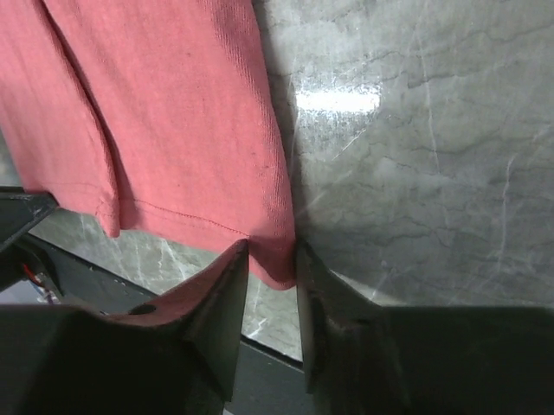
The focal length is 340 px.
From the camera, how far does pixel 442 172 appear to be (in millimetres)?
100

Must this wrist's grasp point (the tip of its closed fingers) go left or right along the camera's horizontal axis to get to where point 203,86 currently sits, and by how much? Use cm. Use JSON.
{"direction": "left", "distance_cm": 2.5}

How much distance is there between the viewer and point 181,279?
23.4cm

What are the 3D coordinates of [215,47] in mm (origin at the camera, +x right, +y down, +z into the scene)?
(-22, -52, 111)

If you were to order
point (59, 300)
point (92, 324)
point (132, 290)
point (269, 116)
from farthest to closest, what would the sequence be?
point (59, 300) → point (132, 290) → point (269, 116) → point (92, 324)

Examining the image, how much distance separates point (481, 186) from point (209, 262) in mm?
151

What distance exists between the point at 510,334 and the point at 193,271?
20.5cm

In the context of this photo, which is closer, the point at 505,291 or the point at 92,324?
the point at 92,324

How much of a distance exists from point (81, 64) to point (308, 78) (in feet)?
0.397

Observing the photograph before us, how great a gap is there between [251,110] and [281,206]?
0.038 meters

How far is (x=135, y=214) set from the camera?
0.201 metres

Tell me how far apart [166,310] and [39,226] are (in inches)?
14.64

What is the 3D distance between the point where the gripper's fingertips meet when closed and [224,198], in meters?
0.030

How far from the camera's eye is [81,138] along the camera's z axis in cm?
19.8

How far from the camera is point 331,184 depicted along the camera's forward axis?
4.91 inches

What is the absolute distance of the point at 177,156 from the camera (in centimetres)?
15.7

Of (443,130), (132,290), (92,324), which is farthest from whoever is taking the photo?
(132,290)

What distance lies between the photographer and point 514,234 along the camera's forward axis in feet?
0.321

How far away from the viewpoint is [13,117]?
23.6 centimetres

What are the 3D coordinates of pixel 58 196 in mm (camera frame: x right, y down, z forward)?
(-173, -7, 258)

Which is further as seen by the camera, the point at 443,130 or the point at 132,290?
the point at 132,290

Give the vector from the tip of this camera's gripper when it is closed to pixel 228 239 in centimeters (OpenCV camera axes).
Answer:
(-2.1, -0.3, 1.2)

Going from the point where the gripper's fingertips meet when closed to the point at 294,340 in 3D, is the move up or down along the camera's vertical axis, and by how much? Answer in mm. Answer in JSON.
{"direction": "down", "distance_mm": 58}

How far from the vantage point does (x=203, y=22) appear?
0.108 metres

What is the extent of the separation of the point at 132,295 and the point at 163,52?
237mm

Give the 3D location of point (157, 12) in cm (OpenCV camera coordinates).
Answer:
(-4.6, -7.0, 12.2)
